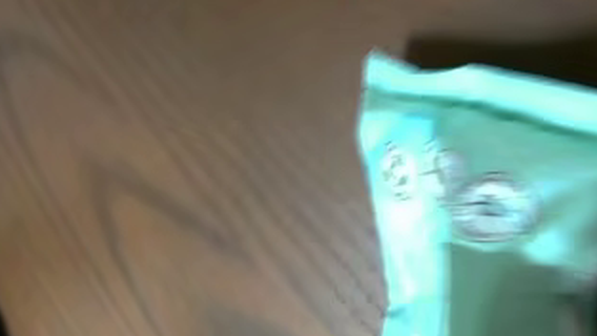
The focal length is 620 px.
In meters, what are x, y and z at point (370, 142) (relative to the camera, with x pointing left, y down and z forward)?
(-0.017, -0.006, 0.147)

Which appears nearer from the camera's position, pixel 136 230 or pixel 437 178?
pixel 437 178

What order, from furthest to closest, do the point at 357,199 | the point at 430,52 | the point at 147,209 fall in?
the point at 147,209 → the point at 357,199 → the point at 430,52

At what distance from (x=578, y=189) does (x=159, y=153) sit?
0.170m

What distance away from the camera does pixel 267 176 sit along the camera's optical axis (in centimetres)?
20.7

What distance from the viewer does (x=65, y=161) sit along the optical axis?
0.979 ft

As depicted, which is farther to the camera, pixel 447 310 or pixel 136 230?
pixel 136 230

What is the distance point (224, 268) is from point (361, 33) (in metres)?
0.102

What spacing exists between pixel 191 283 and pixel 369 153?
12.1 centimetres

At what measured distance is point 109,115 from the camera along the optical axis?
0.879 ft

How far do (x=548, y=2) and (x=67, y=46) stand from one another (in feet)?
0.705

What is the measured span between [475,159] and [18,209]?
11.36 inches

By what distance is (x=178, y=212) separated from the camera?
0.796ft

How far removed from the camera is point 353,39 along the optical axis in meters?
0.177

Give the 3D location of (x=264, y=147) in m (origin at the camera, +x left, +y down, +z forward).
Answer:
(0.011, -0.006, 0.207)

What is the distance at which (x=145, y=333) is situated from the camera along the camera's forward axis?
0.884 feet

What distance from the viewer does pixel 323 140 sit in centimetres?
18.9

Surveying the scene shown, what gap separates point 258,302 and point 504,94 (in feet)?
0.408

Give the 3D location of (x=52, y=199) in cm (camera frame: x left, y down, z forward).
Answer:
(12.2, 1.6, 31.3)

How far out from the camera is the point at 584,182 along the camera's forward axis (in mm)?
116

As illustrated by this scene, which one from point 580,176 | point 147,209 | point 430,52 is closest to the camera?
point 580,176

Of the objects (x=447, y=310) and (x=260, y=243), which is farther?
(x=260, y=243)

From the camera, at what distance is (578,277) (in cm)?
12.3
